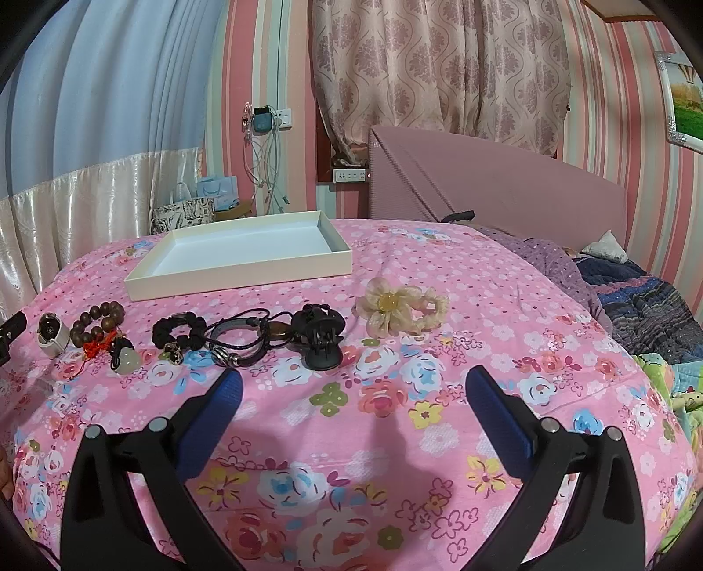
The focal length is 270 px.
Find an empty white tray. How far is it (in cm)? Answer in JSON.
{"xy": [237, 280], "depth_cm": 32.4}
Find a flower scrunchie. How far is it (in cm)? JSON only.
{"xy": [399, 312], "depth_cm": 24.9}
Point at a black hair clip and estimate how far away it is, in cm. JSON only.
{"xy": [321, 335], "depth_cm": 21.7}
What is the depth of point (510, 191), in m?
1.089
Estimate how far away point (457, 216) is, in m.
1.089
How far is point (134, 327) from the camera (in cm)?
24.3
